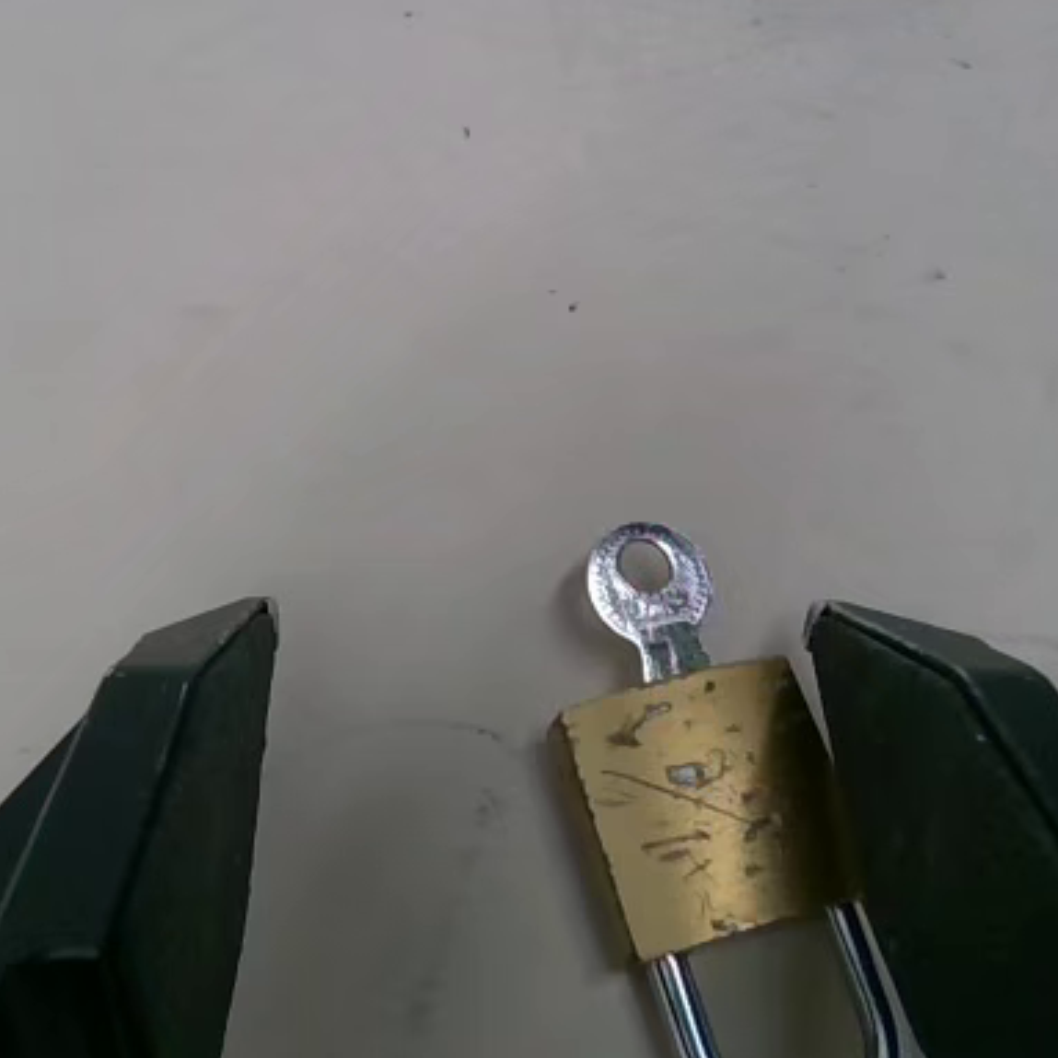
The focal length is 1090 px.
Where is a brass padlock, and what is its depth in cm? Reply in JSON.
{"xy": [703, 766], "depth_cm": 9.7}
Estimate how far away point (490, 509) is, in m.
0.110
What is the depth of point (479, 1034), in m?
0.088
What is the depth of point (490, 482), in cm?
11.1
